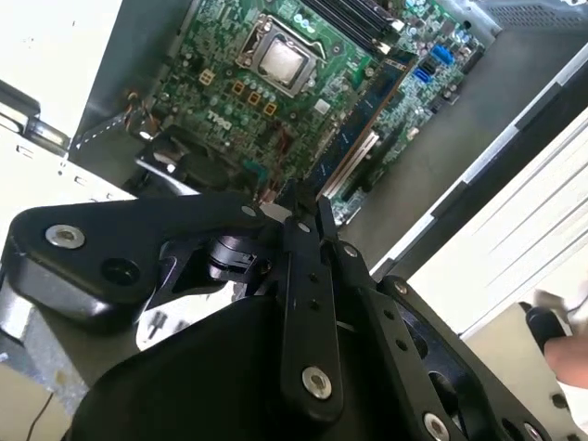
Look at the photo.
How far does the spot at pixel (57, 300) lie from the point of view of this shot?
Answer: 2.5 inches
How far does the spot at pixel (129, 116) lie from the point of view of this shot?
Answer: 12.7 inches
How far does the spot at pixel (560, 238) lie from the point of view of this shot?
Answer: 18.8 inches
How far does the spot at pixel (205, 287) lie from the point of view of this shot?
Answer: 4.1 inches
